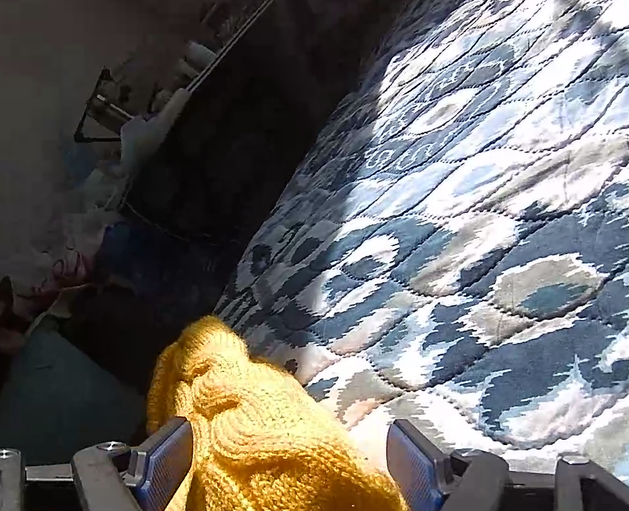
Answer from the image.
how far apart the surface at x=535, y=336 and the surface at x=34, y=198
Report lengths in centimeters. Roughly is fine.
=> 149 centimeters
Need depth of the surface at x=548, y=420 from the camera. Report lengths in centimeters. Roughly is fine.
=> 14 centimeters
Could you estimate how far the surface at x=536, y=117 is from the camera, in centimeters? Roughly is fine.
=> 24 centimeters
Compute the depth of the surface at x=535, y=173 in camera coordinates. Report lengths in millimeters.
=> 217 millimeters
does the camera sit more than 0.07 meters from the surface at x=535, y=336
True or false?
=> true
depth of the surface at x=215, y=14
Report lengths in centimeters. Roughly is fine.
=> 160 centimeters
